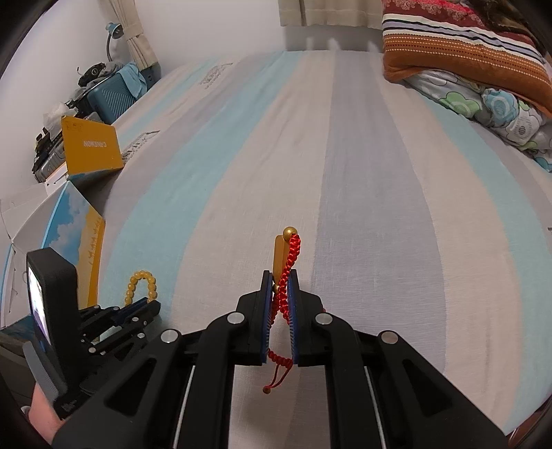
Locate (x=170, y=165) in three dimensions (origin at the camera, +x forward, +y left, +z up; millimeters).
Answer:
(368, 219, 118)

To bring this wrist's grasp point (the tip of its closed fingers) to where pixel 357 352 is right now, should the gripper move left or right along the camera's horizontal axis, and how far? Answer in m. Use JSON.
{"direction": "right", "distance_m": 0.023}

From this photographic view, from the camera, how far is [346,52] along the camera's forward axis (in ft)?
2.339

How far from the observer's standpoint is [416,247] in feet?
0.684

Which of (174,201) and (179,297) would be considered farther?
(174,201)

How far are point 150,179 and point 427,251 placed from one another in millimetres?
464

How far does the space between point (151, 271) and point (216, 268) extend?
9.4cm

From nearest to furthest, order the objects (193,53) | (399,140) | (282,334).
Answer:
(282,334), (399,140), (193,53)

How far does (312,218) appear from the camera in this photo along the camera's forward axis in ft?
0.816

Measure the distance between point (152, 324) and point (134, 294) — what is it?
0.053 m

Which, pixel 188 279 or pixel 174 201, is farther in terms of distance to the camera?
pixel 174 201

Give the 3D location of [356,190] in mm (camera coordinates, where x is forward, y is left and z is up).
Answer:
(268, -99, 46)

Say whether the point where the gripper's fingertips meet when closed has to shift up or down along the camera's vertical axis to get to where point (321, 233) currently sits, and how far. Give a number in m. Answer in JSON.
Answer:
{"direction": "up", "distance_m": 0.027}

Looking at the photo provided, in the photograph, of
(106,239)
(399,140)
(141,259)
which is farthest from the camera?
(399,140)

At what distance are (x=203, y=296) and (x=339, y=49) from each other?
3.795 ft

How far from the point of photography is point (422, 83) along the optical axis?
47.1cm

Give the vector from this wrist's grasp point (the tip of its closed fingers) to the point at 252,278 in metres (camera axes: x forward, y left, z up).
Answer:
(0.085, 0.032, -0.019)

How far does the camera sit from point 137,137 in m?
0.522

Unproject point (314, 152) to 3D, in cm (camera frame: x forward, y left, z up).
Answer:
(32.6, -5.3, 11.6)

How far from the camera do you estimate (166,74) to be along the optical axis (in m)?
0.953

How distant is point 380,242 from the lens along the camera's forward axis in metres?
0.219

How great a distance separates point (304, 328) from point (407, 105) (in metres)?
0.617

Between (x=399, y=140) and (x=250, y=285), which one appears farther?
(x=399, y=140)

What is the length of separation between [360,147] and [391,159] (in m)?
0.058

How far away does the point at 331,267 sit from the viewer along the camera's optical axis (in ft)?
0.693

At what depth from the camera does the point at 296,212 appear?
0.840 ft

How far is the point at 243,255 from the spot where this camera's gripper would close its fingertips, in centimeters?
11.0
